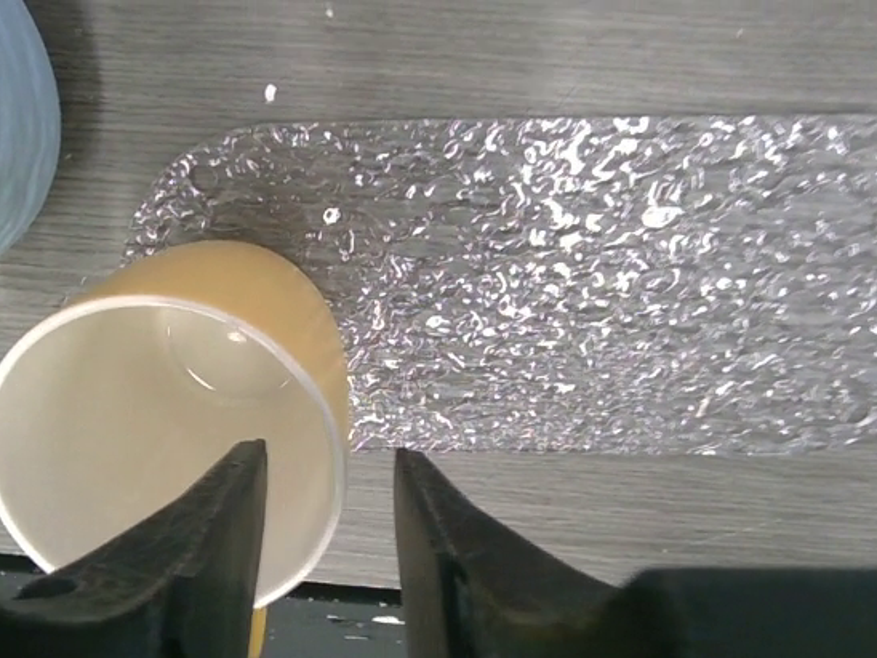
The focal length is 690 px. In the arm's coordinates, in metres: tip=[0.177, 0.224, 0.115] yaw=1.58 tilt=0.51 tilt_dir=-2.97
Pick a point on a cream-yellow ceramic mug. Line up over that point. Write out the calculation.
Cream-yellow ceramic mug: pixel (138, 431)
Going straight down, the gripper lands at: (325, 464)
Offset right in the picture ≈ -0.060 m
Offset up in the picture ≈ -0.016 m (measured in the arm's xy plane; from this camera angle, the point appears above the landing spot)
Picture right, in the arm's axes = (cos(yaw), sin(yaw)) = (cos(1.58), sin(1.58)) = (-0.009, 1.000)
Picture up, in the arm's axes = (-sin(yaw), cos(yaw)) = (-1.000, -0.009)
Move = offset right × picture right + offset up × picture up = -0.060 × (-0.009, 1.000) + (-0.016) × (-1.000, -0.009) = (0.017, -0.060) m
Target = tip + move = (0.177, 0.224) + (0.017, -0.060) = (0.194, 0.164) m
Distance to move = √(0.017² + (-0.060)²) = 0.062 m
Lined up before moving (within 0.02 m)? 0.062 ≥ 0.02, so no
